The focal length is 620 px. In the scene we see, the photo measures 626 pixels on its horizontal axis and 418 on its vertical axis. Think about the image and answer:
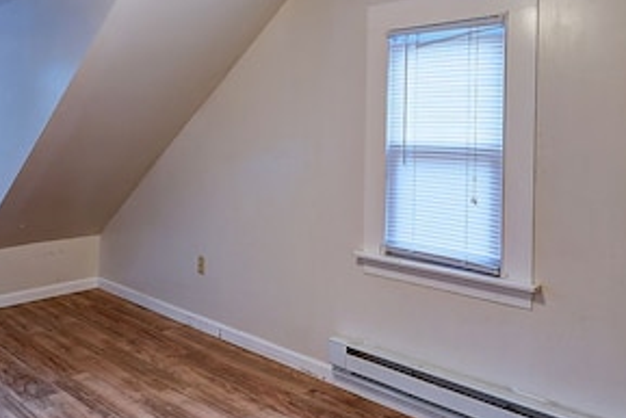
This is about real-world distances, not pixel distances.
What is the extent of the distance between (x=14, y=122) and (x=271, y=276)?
1.85 meters

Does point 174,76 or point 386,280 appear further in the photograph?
point 174,76

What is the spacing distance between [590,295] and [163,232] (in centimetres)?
297

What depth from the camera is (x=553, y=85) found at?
2.27 metres

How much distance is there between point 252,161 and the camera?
3658 millimetres

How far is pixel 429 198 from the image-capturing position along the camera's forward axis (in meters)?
2.75

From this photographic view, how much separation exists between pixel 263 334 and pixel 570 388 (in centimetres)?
182

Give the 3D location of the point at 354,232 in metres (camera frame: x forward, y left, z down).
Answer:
(3.12, -0.21, 0.10)

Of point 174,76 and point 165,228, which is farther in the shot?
point 165,228

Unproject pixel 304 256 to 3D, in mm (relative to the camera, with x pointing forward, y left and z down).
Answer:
(3397, 38, 237)

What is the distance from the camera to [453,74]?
2.58 m

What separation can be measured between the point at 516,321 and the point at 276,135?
165cm

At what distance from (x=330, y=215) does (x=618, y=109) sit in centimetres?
154

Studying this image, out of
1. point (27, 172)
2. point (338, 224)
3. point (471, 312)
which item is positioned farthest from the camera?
point (27, 172)

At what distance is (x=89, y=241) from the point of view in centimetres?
512

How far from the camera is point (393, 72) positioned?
2.81m

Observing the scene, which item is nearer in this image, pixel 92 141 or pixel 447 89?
pixel 447 89

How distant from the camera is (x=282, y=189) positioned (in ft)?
11.4

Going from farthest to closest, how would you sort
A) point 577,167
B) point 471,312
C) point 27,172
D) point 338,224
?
point 27,172
point 338,224
point 471,312
point 577,167

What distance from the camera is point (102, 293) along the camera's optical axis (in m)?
5.03

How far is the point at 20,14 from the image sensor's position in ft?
11.9

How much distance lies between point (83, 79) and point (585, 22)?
247cm

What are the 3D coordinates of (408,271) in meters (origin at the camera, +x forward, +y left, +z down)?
(2.88, -0.44, 0.27)
